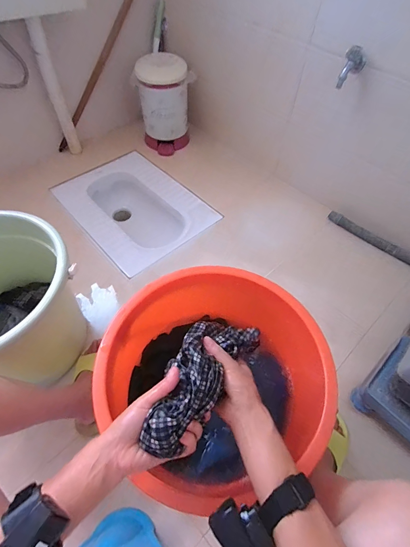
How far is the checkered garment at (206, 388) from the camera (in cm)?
36.4
